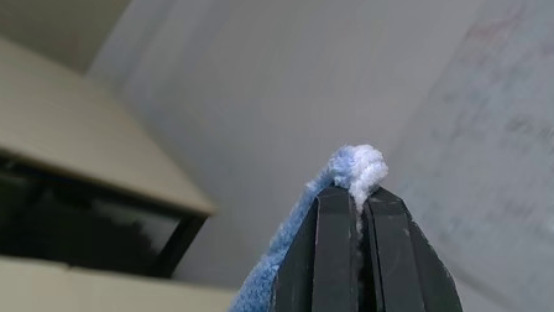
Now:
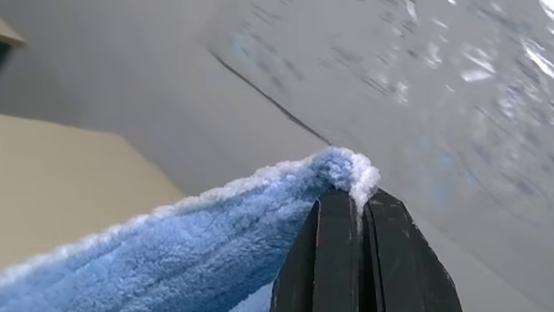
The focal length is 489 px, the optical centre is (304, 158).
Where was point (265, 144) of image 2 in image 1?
hidden
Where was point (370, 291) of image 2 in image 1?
on the gripper
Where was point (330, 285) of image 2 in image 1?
on the gripper
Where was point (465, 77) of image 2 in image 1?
out of view
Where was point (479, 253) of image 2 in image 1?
out of view
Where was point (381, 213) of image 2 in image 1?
on the gripper
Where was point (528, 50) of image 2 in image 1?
out of view
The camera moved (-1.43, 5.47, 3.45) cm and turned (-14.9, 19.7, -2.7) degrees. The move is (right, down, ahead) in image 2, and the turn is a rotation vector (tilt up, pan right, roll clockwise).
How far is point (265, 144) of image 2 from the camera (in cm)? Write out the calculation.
In image 1: hidden, so can't triangulate
Estimated depth ≈ 100.7 cm
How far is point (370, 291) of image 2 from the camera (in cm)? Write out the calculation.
In image 1: it moves with the camera, so can't triangulate
Estimated depth ≈ 9.2 cm
